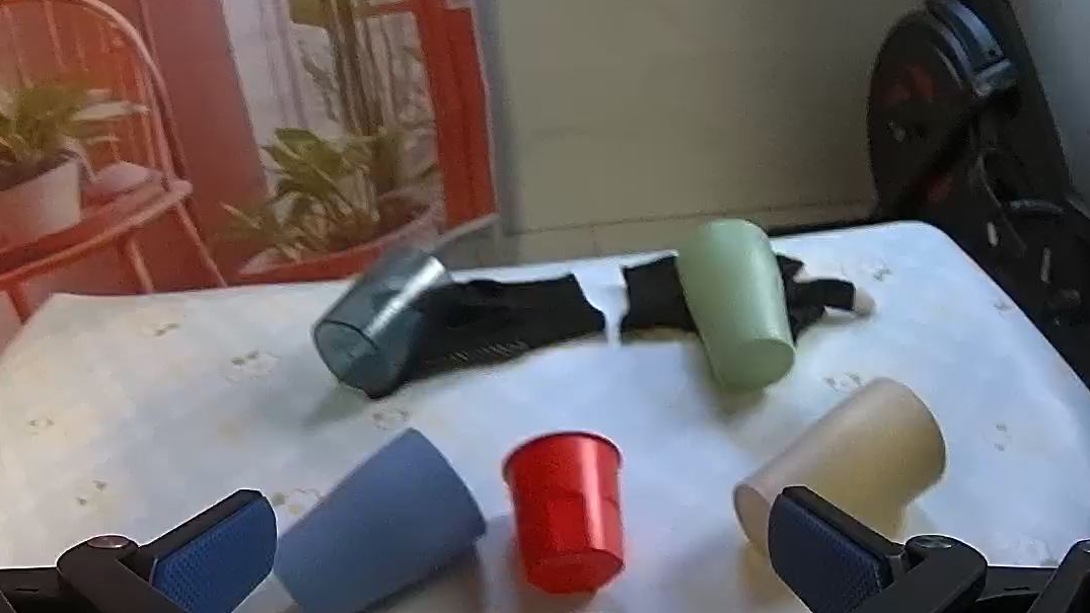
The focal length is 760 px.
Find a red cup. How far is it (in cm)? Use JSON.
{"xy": [560, 475], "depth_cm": 36.8}
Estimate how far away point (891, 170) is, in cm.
127.9
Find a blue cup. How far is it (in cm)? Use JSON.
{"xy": [403, 517], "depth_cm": 35.4}
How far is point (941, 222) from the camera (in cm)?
112.6
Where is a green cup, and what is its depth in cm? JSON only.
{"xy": [729, 264], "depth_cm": 48.6}
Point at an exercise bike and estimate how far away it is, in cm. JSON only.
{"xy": [943, 155], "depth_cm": 108.7}
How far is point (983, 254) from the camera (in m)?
0.790
